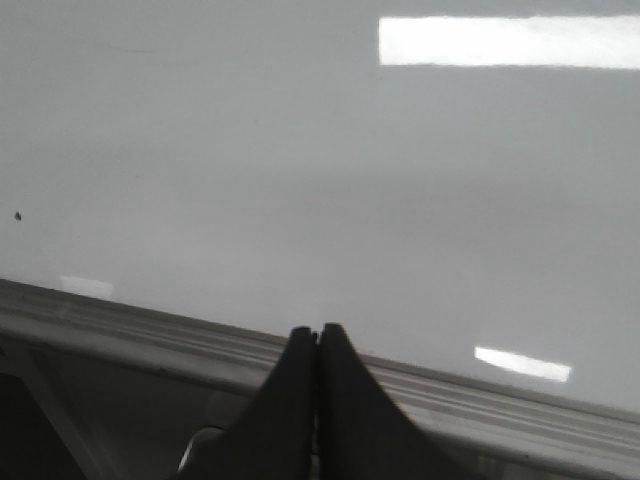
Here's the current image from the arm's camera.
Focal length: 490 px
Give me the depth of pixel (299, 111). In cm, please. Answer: 17.4 cm.
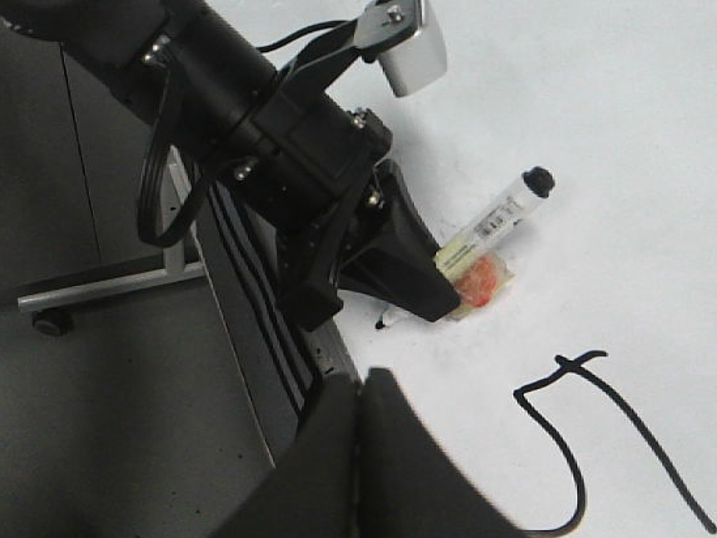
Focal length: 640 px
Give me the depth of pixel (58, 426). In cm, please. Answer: 125.7 cm.
